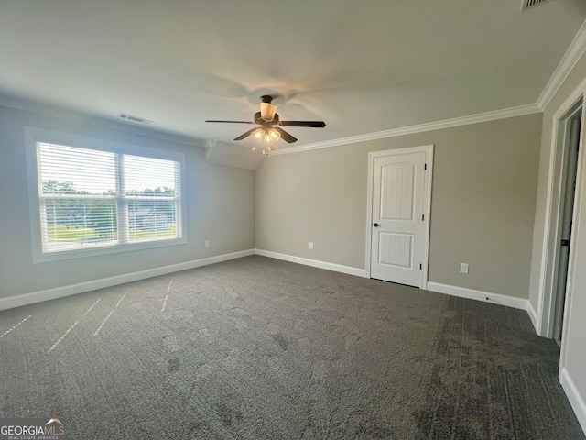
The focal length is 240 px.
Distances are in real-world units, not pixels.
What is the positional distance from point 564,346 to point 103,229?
5186 millimetres

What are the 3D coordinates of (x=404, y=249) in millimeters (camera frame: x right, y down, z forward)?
(1746, 467, 3770)

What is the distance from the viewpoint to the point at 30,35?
1.68m

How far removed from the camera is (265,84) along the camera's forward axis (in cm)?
235

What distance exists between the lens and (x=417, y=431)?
1371mm

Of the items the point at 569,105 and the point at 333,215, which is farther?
the point at 333,215

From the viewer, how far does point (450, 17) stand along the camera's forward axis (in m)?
1.49

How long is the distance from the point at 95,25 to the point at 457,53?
101 inches

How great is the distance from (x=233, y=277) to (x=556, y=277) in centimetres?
402

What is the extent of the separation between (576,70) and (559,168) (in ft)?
2.83

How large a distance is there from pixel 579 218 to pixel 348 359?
193cm

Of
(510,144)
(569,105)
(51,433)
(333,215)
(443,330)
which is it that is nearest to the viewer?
(51,433)

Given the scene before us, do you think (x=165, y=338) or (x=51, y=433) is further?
(x=165, y=338)

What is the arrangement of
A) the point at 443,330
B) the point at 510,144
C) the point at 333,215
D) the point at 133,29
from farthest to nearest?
the point at 333,215
the point at 510,144
the point at 443,330
the point at 133,29

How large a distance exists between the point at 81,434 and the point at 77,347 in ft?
3.55

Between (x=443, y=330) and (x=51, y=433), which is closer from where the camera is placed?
(x=51, y=433)

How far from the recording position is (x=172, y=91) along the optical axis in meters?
2.51

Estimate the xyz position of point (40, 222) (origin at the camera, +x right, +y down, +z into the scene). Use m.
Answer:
(-3.19, 0.03, 3.04)

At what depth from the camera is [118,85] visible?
2410 millimetres

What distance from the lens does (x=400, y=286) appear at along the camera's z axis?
373cm

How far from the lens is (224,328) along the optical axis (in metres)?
2.48

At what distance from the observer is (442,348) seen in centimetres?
215

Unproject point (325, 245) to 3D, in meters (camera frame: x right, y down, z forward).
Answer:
(0.63, 0.49, 4.68)
